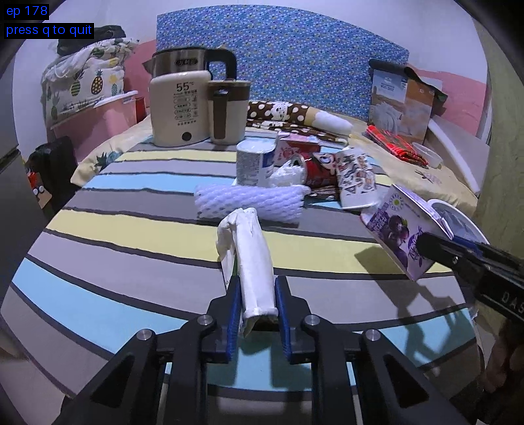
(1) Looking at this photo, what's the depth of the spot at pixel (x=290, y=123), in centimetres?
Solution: Depth: 72.9 centimeters.
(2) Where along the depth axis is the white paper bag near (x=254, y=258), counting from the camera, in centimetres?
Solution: Approximately 11.2 centimeters.
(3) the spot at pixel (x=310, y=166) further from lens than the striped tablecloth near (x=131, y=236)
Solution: yes
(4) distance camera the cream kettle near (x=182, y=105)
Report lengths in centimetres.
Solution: 31.2 centimeters from the camera.
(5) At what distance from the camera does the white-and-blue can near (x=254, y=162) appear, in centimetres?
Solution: Roughly 21.9 centimeters from the viewpoint.
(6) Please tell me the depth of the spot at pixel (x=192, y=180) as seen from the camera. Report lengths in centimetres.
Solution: I'd say 26.6 centimeters.
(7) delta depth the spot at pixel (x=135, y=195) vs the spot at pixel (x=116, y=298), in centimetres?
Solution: The spot at pixel (x=135, y=195) sits 10.2 centimeters further back.
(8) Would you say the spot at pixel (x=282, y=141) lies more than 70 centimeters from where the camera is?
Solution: no
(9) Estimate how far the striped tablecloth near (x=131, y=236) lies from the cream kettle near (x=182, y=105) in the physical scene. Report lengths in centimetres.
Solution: They're about 27.9 centimeters apart.
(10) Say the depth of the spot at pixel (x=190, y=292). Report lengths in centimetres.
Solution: Depth: 14.4 centimeters.
